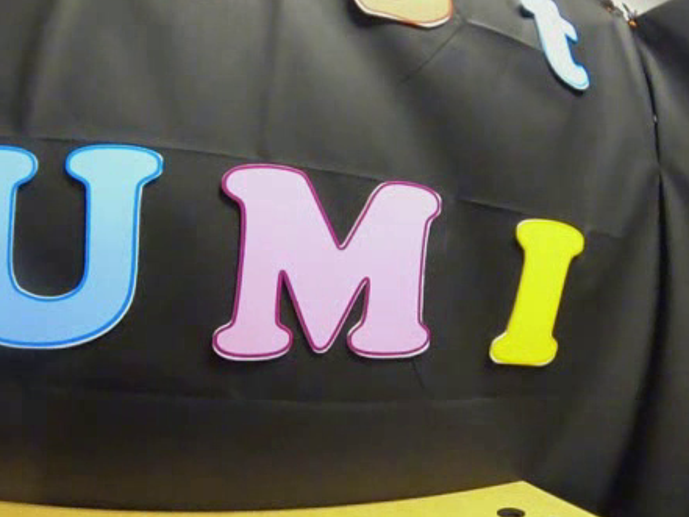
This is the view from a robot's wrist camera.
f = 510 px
### What's the distance to the surface at (135, 166) from the camera position (millimetres)? No need to be exact.
It's about 620 millimetres away.

### distance from the surface at (663, 250) to the surface at (641, 267) (millimetres)? No need to be exact.
roughly 83 millimetres

### dist the surface at (399, 444) to the surface at (135, 166) (millimetres)? No need to be exact.
Approximately 634 millimetres.

### Depth reading at the surface at (560, 388) (millimetres)? No need to be exact.
It's roughly 891 millimetres from the lens.

### what is distance of the surface at (172, 119) to the camera
Give it in millimetres. No need to be exact.
Approximately 640 millimetres.

### Based on this photo, what's the distance between the surface at (371, 38) and the surface at (172, 119) (millimetres)? No need to be exact.
Estimated: 350 millimetres.

